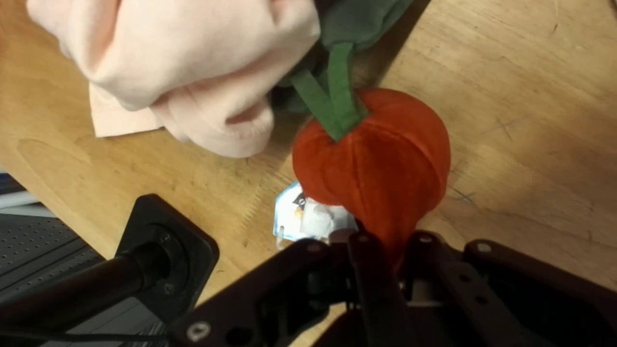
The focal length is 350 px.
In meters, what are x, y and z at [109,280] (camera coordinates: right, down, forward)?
(-0.121, 0.063, 0.213)

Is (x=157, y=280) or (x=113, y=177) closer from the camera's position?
(x=157, y=280)

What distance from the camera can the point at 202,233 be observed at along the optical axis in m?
0.248

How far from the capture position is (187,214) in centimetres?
25.5

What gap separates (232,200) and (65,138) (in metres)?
0.165

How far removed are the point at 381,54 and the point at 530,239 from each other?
0.121 m

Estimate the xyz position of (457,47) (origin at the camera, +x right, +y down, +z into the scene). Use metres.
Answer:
(0.073, -0.063, 0.176)

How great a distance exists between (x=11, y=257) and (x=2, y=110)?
29.93 inches

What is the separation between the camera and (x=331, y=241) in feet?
0.454

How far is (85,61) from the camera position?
0.440 ft

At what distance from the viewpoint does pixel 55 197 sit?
0.306 m

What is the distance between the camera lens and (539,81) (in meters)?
0.165

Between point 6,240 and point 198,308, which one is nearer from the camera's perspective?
point 198,308

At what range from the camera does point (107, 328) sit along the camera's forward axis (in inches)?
34.27

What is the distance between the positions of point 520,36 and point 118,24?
172 mm

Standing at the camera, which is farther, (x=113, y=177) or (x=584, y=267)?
(x=113, y=177)

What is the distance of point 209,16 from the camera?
4.83 inches

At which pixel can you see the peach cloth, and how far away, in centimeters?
(202, 63), 13.0 centimeters

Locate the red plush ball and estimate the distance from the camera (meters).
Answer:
[381, 156], 0.136 meters
